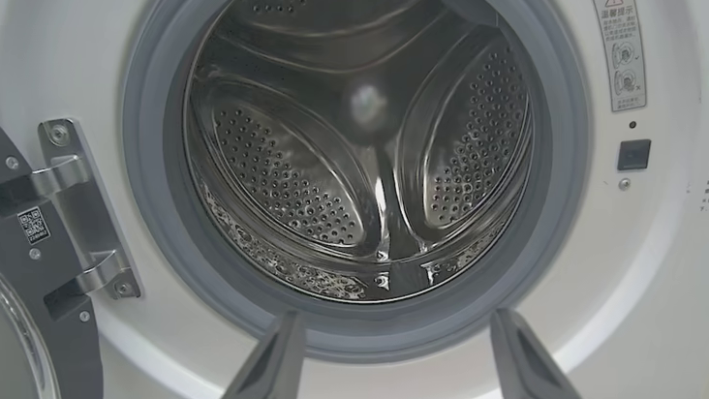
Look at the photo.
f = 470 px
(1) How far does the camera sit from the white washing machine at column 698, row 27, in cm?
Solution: ~30.4 cm
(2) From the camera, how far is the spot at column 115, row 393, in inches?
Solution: ~17.2 in
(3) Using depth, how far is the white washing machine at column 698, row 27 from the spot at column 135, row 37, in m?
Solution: ~0.369 m
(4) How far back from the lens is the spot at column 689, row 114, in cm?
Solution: ~32.5 cm
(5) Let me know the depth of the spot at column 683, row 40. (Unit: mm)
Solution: ~312 mm
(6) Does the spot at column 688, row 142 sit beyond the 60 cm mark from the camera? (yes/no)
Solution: no
